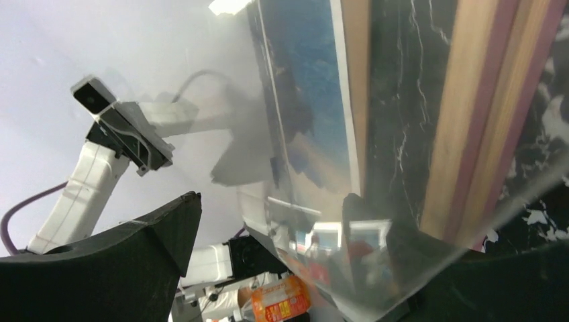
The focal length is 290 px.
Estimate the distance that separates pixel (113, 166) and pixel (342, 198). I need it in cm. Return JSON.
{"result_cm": 36.4}
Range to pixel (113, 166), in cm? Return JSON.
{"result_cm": 45.6}
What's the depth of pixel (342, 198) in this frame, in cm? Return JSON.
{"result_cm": 30.7}
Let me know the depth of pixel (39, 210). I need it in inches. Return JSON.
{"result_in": 26.0}
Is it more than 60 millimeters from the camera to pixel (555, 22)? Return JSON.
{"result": true}
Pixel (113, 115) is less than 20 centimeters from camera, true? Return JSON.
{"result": false}
